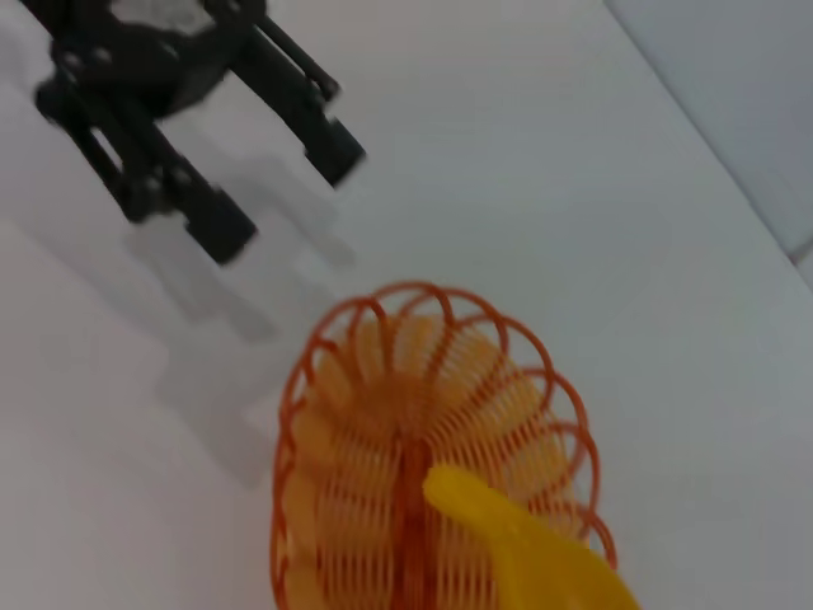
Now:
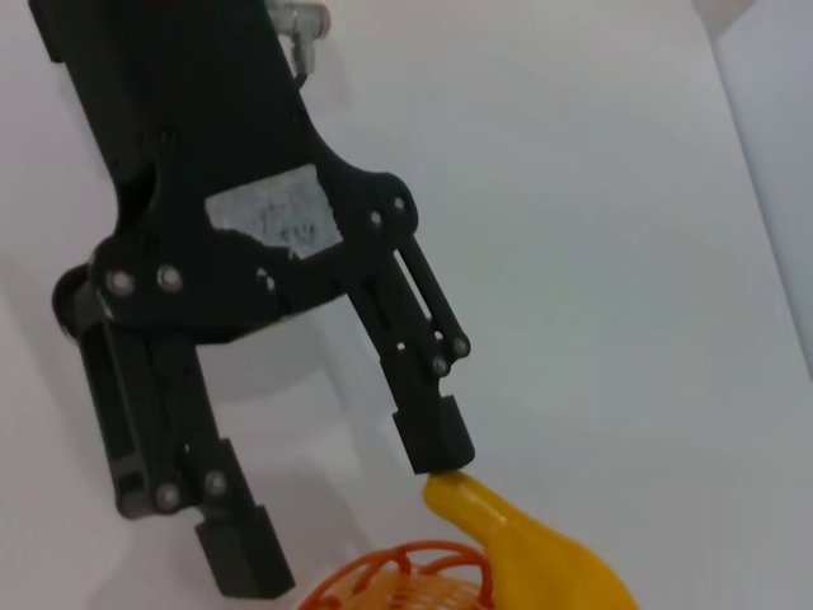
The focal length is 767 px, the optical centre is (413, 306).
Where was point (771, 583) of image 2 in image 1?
[695, 283]
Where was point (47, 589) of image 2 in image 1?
[120, 407]
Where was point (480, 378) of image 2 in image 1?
[406, 199]
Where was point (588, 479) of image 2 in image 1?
[518, 247]
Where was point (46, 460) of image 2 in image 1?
[86, 328]
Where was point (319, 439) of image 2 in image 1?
[290, 269]
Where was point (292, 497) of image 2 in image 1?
[284, 311]
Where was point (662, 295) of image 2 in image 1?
[541, 104]
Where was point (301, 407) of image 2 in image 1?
[268, 251]
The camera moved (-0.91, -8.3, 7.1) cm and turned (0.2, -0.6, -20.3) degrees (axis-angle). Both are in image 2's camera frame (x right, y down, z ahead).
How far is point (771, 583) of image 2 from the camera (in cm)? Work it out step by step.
Same point in image 1: (695, 283)
Lens distortion: small
With the camera's turn undone = (695, 283) rotated by (-0.2, 0.6, 20.3) degrees = (694, 387)
Disparity in y = 387 - 583 = -196 px
Pixels from centre = 387 - 306 = 81 px
Depth = (focal length × move down - pixels from centre × move ahead) / disparity = (767 × (-8.3) - 81 × 7.1) / (-196) = (-6366.1 - 575.1) / (-196) = -6941.2 / (-196) = 35.4 cm
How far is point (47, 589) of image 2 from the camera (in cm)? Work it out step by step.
Same point in image 1: (120, 407)
Lens distortion: small
With the camera's turn undone = (120, 407) rotated by (-0.2, 0.6, 20.3) degrees = (112, 303)
Disparity in y = 303 - 589 = -286 px
Pixels from centre = 303 - 306 = -3 px
Depth = (focal length × move down - pixels from centre × move ahead) / disparity = (767 × (-8.3) - (-3) × 7.1) / (-286) = (-6366.1 - (-21.3)) / (-286) = -6344.8 / (-286) = 22.2 cm
